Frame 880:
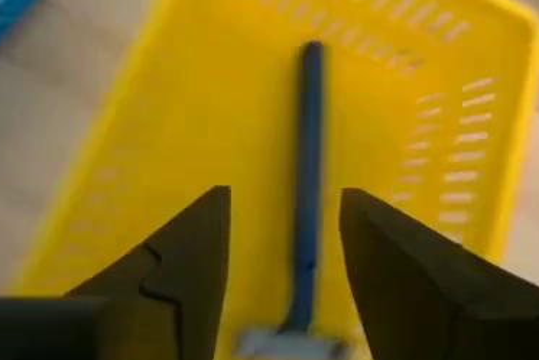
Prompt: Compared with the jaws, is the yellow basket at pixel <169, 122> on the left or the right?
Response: left

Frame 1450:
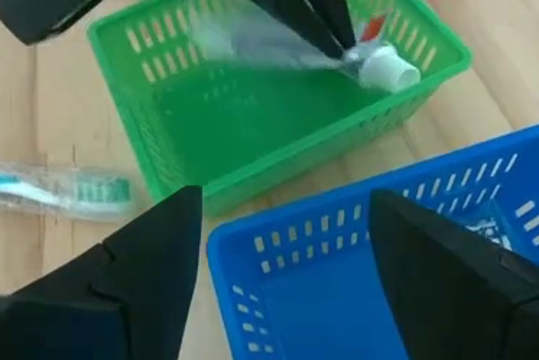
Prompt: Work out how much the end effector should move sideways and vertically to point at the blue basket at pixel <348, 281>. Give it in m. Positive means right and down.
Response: [0.034, 0.087]

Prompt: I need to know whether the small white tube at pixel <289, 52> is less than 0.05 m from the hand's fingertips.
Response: nope

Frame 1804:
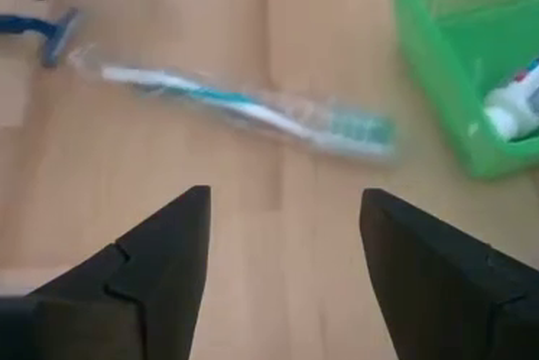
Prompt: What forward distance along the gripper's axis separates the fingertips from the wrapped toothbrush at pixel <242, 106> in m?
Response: 0.124

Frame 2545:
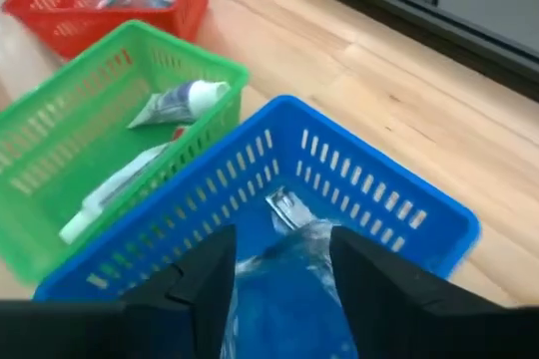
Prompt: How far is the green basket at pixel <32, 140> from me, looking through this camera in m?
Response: 0.212

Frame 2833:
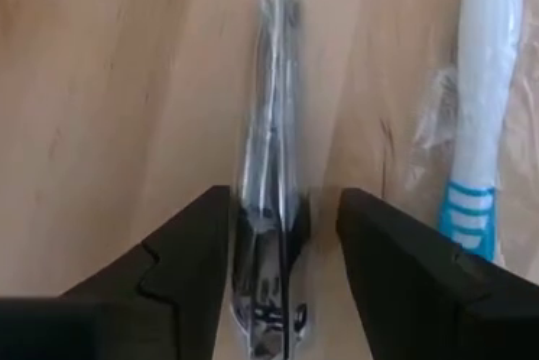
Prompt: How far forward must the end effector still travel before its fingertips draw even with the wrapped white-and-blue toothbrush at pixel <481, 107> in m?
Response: 0.007

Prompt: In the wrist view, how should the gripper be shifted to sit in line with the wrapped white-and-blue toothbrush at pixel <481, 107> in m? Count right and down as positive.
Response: [0.043, -0.021]

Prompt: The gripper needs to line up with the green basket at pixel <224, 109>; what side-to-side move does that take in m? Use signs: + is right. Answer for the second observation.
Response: -0.026

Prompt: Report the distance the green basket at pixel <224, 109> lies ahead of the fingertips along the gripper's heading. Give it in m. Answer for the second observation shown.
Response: 0.158

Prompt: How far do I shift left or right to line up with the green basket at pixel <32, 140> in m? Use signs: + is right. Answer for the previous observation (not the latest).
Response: -0.160

